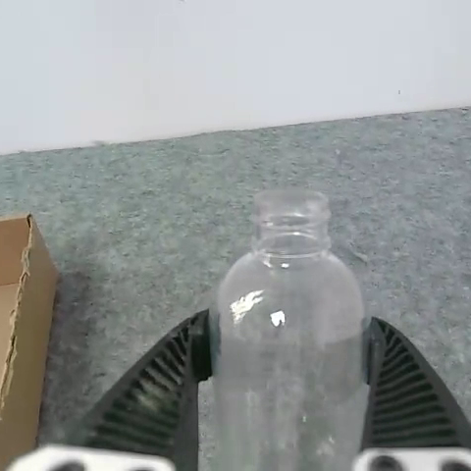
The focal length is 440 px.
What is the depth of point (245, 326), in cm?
12.4
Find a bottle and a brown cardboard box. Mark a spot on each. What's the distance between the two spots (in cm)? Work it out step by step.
Bottle: pixel (289, 323), depth ≈ 12.5 cm
Brown cardboard box: pixel (13, 270), depth ≈ 27.9 cm
Difference across the image ≈ 17.5 cm
Depth difference = 27.9 - 12.5 = 15.4 cm
Straight-line distance = √(difference across the image² + depth difference²) = √(17.5² + 15.4²) = 23.3 cm
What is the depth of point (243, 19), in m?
0.375
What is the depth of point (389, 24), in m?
0.407
